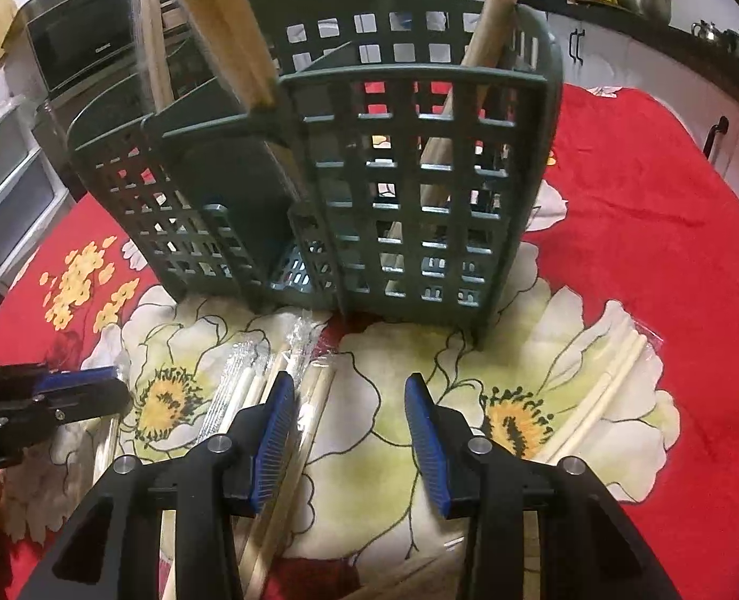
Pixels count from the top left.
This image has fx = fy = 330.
| the surface at <326, 342> camera depth | 13.8 cm |
| less depth (the surface at <168, 349> vs the surface at <589, 204>) | the surface at <168, 349> |
| the surface at <105, 117> z-depth | 9.7 cm |
| est. distance the surface at <326, 342> to the surface at <589, 204> | 17.5 cm |
| depth at the surface at <561, 274> | 13.9 cm |
| straight-line distance the surface at <170, 324> to the surface at <168, 349> | 1.8 cm |
